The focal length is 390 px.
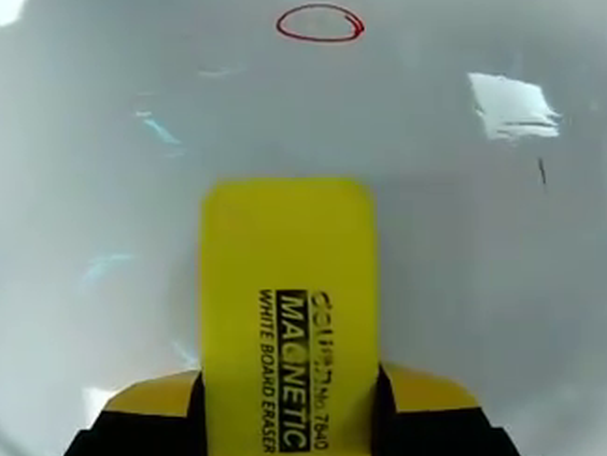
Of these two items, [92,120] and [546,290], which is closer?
[546,290]

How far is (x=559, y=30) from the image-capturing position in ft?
0.526

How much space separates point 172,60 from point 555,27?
199 mm

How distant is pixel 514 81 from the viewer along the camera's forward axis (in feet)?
0.498

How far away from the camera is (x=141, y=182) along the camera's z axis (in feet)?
0.468

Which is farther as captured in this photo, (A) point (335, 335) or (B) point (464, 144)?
(B) point (464, 144)

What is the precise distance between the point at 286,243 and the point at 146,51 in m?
0.127

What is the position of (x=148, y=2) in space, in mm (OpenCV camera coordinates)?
(-80, -117, 169)

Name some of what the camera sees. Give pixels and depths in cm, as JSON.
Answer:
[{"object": "eraser", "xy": [290, 352], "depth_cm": 9.1}]

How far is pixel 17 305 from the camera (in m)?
0.130

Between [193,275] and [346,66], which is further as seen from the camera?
[346,66]

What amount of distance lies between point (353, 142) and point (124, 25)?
132mm

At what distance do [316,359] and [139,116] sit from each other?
0.400 feet

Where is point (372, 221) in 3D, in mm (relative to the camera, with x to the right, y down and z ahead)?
(17, -2, 98)

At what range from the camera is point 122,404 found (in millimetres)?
77

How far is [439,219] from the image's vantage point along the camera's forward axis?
13.6 centimetres

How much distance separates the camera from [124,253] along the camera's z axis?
136 mm

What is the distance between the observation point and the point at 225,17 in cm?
16.3
